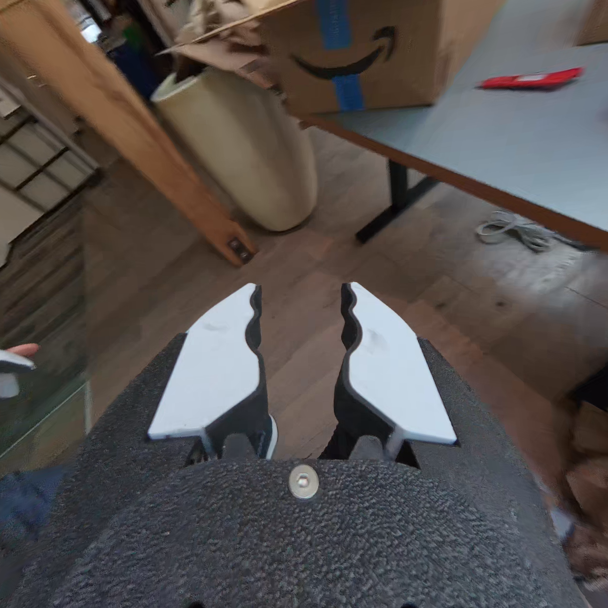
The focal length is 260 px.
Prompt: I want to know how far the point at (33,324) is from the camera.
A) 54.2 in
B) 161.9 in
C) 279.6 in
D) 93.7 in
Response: D) 93.7 in

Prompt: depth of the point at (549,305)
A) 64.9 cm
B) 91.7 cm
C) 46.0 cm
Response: B) 91.7 cm

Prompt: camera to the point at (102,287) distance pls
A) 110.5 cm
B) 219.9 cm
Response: B) 219.9 cm

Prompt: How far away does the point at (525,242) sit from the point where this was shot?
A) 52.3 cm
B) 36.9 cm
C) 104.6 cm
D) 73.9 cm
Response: C) 104.6 cm

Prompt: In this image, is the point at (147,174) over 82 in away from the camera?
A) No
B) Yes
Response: A) No

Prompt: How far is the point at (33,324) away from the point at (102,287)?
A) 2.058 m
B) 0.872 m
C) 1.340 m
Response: B) 0.872 m

